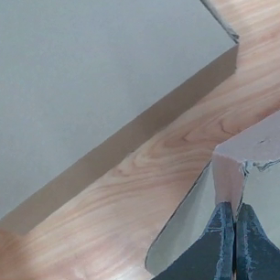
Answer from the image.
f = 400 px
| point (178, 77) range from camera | 0.350 m. |
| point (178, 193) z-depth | 0.392 m. |
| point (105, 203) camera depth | 0.396 m. |
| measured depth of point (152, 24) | 0.360 m. |
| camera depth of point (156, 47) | 0.356 m. |
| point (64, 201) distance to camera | 0.392 m. |
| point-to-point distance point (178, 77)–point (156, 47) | 0.032 m. |
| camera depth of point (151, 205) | 0.391 m. |
